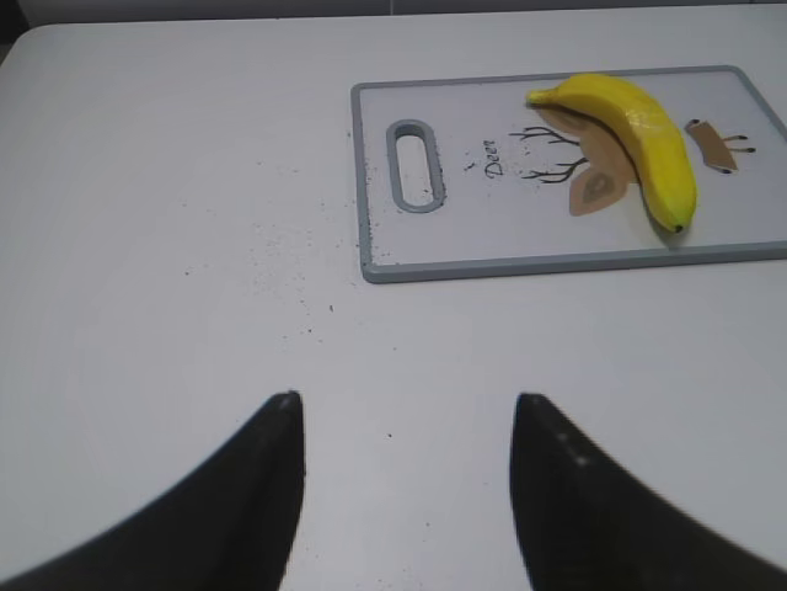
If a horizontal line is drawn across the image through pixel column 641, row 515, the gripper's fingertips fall above it.
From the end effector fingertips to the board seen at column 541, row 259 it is 32 cm.
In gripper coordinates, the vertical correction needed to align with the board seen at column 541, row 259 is 6 cm down.
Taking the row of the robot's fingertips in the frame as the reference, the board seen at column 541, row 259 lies above it.
